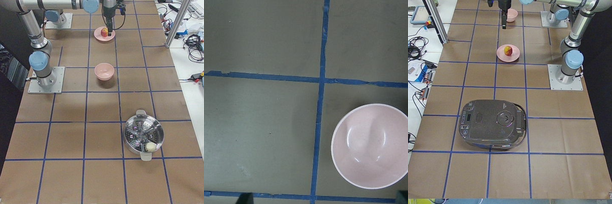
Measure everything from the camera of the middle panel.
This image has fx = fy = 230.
### How far do the fingertips need to slide left or right to match up with the bowl seen at (x=375, y=145)? Round it.
Right: 12 cm.

### How far in the gripper's pointing direction does the bowl seen at (x=375, y=145) lie beyond the fingertips? Round it.
30 cm.

